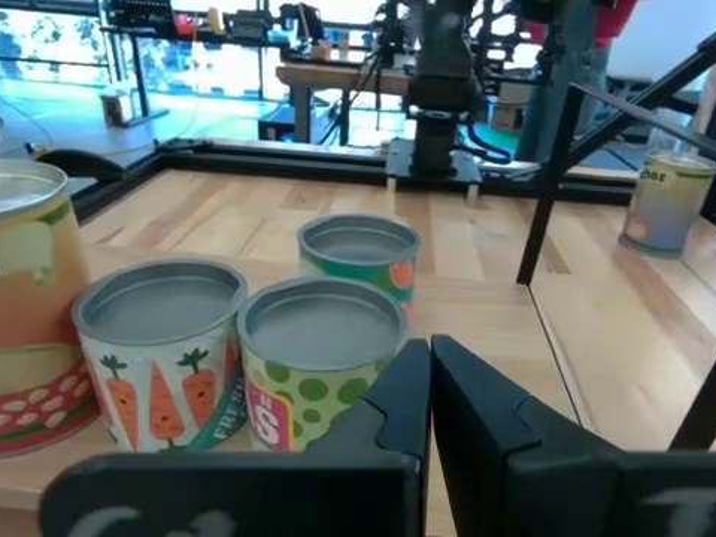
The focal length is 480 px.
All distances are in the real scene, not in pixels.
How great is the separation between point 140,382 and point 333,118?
2.693m

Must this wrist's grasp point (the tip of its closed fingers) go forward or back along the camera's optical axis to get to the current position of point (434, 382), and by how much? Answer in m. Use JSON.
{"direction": "back", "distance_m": 0.020}

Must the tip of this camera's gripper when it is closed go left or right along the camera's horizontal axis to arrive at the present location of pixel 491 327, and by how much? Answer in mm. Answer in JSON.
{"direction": "right", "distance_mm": 67}

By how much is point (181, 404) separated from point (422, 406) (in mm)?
145

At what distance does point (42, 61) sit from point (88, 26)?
44.0cm

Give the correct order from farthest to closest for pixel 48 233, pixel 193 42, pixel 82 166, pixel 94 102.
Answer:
1. pixel 94 102
2. pixel 193 42
3. pixel 82 166
4. pixel 48 233

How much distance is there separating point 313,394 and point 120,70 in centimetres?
415.7

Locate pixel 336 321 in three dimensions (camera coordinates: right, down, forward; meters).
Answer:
(-0.009, 0.023, 0.207)

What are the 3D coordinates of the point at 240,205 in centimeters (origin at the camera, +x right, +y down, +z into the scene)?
(-13.4, -7.2, 56.3)

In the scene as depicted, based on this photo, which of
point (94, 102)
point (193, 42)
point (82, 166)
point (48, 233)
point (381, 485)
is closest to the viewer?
point (381, 485)

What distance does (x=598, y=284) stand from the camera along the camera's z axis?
0.441m

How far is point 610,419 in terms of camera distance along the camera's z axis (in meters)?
0.288

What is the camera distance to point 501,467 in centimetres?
6.0

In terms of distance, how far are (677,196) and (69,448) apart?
54.3 centimetres

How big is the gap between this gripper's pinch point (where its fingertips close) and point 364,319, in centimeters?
9.9

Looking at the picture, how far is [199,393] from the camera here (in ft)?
0.624

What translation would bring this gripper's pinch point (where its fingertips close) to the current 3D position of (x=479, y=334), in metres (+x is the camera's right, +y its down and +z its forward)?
(0.058, 0.020, 0.181)

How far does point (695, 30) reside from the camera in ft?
9.728

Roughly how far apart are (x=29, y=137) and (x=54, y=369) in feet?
11.907

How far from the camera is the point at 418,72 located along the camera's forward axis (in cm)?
59.2

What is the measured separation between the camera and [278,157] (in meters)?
0.699

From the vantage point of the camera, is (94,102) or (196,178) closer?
(196,178)

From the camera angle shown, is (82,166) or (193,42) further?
(193,42)

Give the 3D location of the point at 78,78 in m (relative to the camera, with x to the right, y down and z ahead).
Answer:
(-2.121, -1.445, 3.765)

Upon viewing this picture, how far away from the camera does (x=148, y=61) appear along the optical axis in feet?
11.971

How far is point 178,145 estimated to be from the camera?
69.6cm

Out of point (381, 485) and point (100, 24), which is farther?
point (100, 24)
